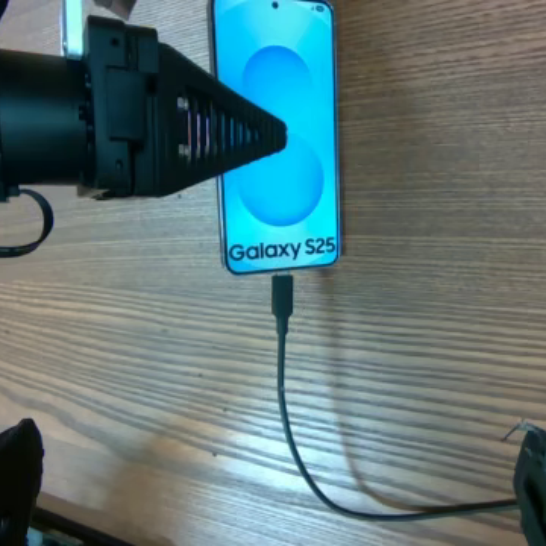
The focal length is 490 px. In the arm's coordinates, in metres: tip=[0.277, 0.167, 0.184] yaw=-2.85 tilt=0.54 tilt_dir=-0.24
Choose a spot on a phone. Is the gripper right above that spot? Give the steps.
Phone: pixel (273, 35)
Where the gripper would land: (447, 283)
Gap right in the picture ~ -0.095 m
Gap up in the picture ~ 0.132 m
Picture right, in the arm's axes = (cos(yaw), sin(yaw)) = (cos(-2.85), sin(-2.85)) = (-0.958, -0.287)
Picture up, in the arm's axes = (-sin(yaw), cos(yaw)) = (0.287, -0.958)
Move = gap right * picture right + gap up * picture up = -0.095 * (-0.958, -0.287) + 0.132 * (0.287, -0.958) = (0.129, -0.099) m
Goal = tip + move = (0.277, 0.167) + (0.129, -0.099) = (0.406, 0.068) m
Distance to move = sqrt(0.129**2 + (-0.099)**2) = 0.163 m
Lined up (within 0.02 m)? 0.163 >= 0.02, so no
